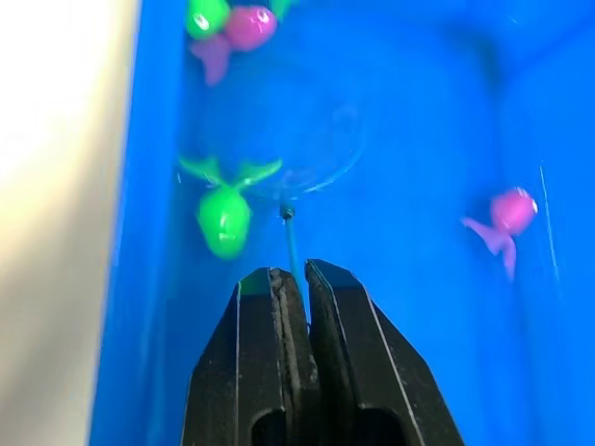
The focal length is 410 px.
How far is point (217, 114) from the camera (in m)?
0.160
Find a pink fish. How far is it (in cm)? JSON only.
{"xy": [512, 208], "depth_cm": 17.8}
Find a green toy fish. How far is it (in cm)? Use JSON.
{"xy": [223, 215], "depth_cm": 13.4}
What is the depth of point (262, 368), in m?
0.060
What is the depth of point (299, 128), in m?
0.170
